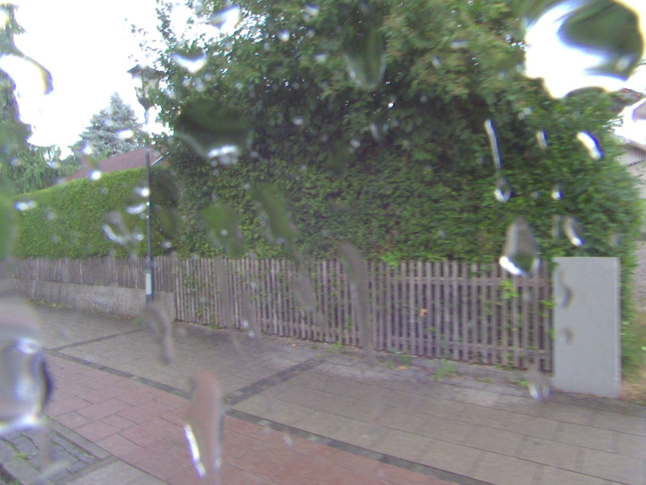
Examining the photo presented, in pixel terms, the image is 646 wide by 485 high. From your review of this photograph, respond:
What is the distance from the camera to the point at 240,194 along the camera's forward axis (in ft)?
21.4

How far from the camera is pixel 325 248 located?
18.3 feet

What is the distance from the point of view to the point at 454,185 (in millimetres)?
4747

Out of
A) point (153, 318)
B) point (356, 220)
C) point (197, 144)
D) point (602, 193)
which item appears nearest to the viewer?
point (602, 193)

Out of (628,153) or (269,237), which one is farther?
(269,237)

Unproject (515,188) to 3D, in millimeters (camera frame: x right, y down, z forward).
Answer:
(1902, -506, 4346)

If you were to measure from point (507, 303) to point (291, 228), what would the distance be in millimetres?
2947

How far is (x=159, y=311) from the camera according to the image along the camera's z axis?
25.1 ft

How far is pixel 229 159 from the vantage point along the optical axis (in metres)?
6.59

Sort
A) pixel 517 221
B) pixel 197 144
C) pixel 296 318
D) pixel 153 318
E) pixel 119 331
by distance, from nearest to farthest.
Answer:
pixel 517 221 < pixel 296 318 < pixel 197 144 < pixel 119 331 < pixel 153 318

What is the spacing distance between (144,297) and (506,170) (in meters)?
6.30

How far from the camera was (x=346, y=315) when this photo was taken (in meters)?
5.33

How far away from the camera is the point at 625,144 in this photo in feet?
12.3

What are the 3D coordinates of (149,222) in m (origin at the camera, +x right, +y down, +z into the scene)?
(-2.89, -0.33, 7.54)

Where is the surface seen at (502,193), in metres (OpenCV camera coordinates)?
(1.79, -0.47, 4.39)

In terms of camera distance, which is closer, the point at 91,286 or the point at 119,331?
the point at 119,331

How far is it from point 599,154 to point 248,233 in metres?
4.32

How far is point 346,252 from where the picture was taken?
17.5 ft

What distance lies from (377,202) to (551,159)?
181 centimetres

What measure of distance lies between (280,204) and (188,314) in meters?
2.55

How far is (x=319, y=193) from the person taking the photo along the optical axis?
18.2ft

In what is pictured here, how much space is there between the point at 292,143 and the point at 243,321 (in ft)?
8.28
